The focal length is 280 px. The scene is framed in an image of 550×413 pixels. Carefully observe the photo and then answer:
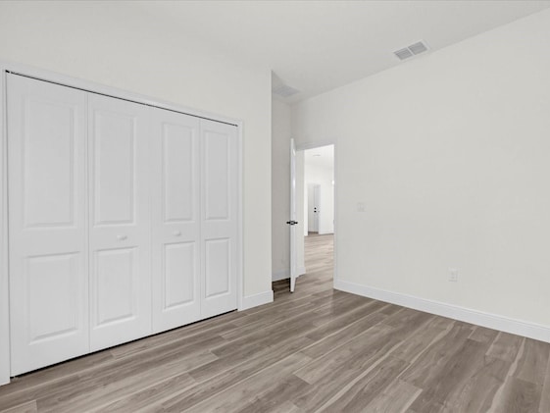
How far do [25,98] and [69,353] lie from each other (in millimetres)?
1959

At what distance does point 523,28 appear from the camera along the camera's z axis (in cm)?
253

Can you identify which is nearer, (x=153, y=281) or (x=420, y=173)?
(x=153, y=281)

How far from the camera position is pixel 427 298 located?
3212 mm

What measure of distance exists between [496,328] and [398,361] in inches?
53.1

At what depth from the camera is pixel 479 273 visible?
2817 mm

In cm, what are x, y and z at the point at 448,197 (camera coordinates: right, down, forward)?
(198, -10, 306)

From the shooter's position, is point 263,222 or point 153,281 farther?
point 263,222

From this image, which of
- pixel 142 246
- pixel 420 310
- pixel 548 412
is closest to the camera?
pixel 548 412

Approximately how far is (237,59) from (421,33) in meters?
2.03

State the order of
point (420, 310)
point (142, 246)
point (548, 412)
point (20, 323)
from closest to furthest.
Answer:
point (548, 412) → point (20, 323) → point (142, 246) → point (420, 310)

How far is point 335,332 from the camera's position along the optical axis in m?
2.71

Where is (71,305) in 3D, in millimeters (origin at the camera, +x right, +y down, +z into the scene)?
(-1607, 784, 2290)

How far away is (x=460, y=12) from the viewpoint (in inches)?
97.9

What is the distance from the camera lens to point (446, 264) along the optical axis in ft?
10.1

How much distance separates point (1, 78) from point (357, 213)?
3778 mm

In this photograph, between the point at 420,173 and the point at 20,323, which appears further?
the point at 420,173

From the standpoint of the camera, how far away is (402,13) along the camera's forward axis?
2531mm

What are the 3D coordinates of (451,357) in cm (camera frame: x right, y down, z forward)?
(145, 124, 220)

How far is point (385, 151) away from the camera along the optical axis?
364 centimetres

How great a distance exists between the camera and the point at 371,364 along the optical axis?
2.13 m

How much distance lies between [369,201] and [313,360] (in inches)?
90.8

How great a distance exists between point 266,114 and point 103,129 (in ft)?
6.16
